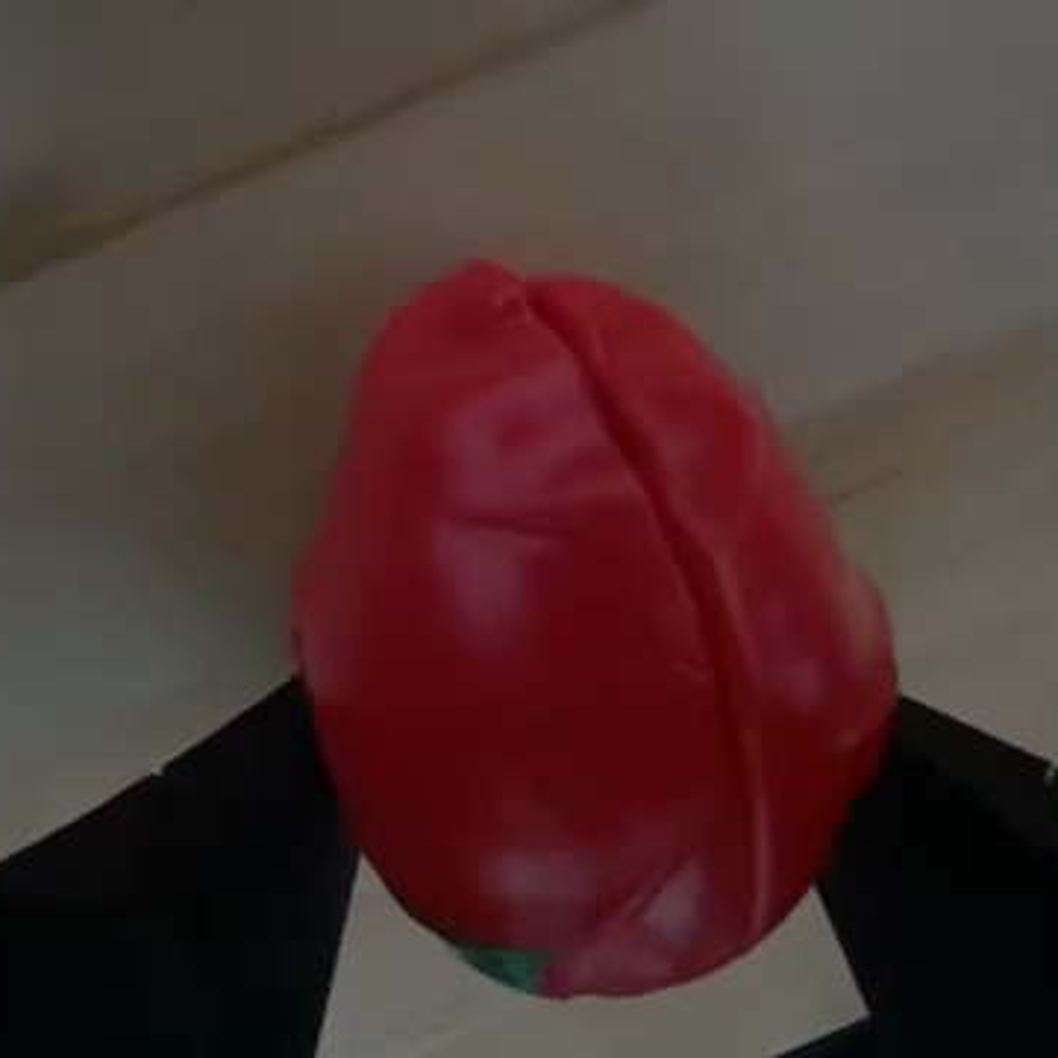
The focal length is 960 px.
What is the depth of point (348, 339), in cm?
8.9
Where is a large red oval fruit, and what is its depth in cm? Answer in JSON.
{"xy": [592, 642], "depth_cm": 7.2}
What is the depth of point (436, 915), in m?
0.079
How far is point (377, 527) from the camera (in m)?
0.076
